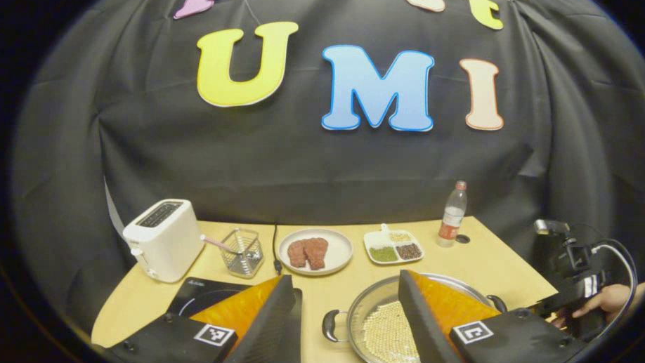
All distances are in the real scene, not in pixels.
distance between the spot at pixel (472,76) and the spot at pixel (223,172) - 97.3 centimetres
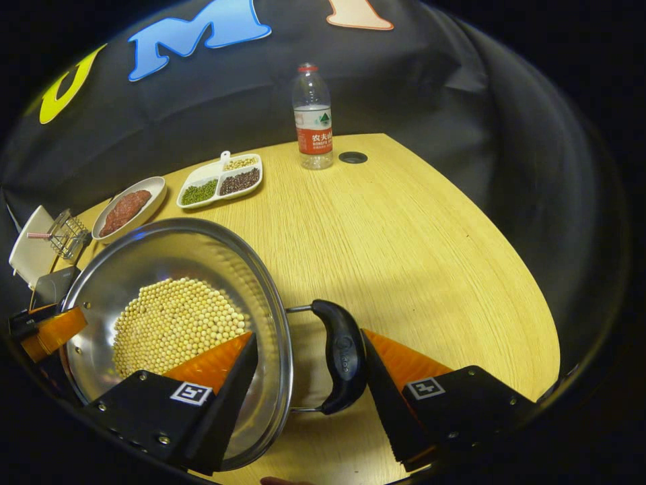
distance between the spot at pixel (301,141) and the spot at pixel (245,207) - 15.8 centimetres
